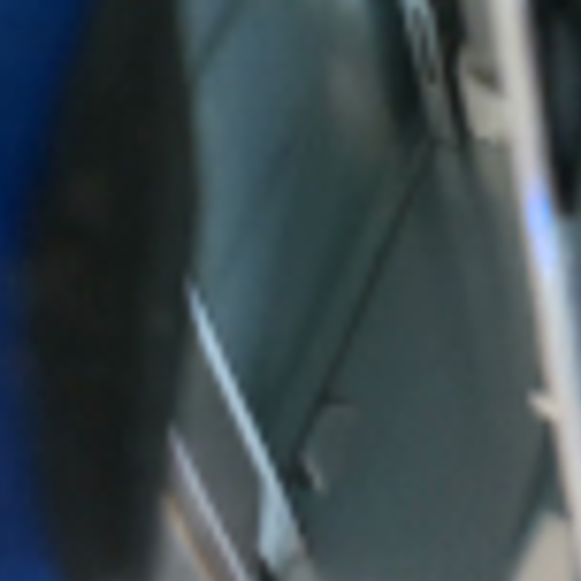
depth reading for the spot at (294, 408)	175 millimeters.
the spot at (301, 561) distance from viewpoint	163 millimeters.
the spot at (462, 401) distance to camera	167 millimeters.
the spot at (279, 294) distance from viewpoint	169 millimeters.
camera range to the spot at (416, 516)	160 millimeters.
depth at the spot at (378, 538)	161 millimeters.
